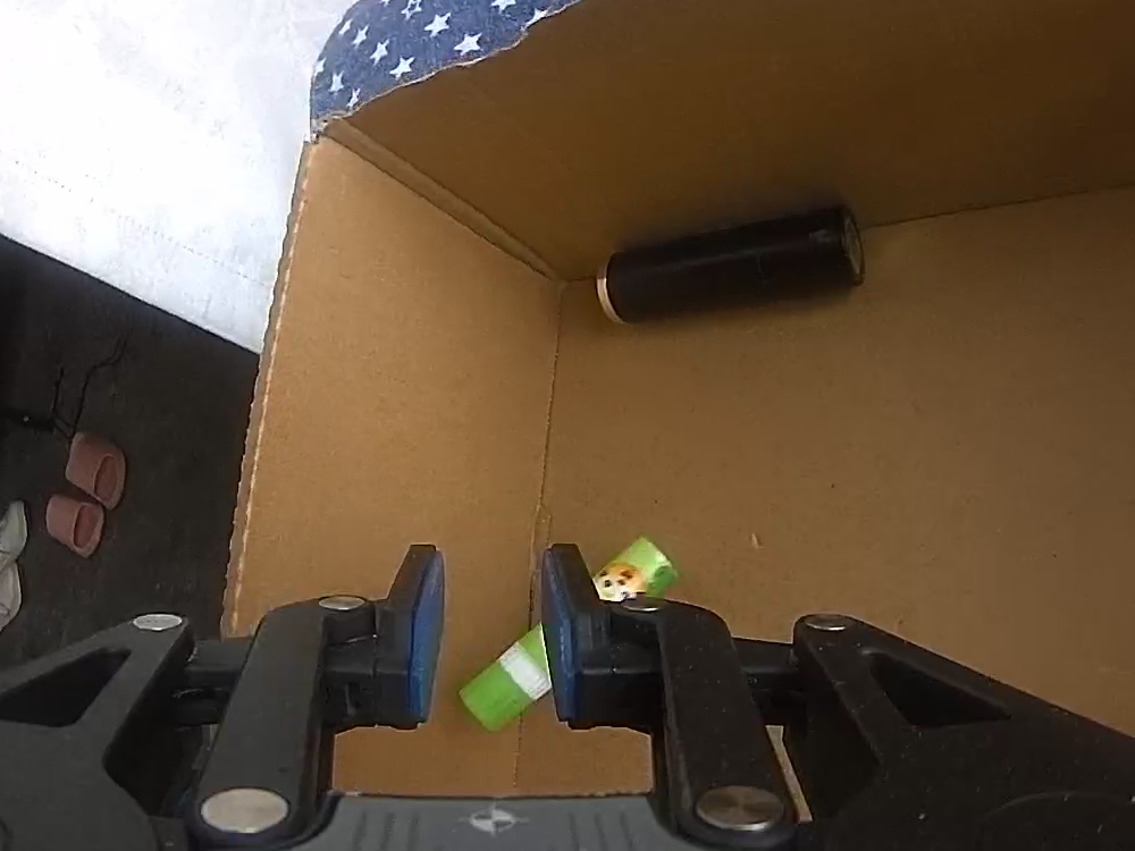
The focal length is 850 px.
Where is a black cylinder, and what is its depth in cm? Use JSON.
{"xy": [733, 264], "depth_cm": 22.0}
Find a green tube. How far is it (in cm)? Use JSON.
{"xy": [506, 684], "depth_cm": 21.3}
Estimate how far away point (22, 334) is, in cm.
180.7
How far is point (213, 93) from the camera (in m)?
0.373
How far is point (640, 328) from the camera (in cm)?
25.1
